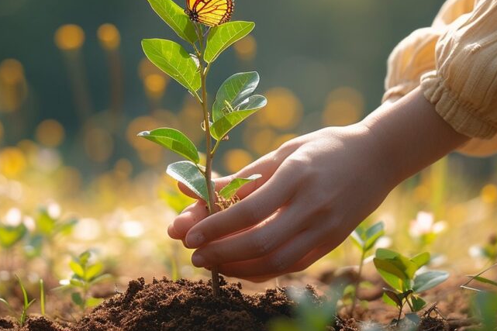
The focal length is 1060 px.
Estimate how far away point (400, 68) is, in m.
0.930
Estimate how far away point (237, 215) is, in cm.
71.6
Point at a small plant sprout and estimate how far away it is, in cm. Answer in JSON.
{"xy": [195, 83], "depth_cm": 74.5}
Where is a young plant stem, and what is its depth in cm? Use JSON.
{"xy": [208, 141], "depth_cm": 73.8}
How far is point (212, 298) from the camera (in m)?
0.751
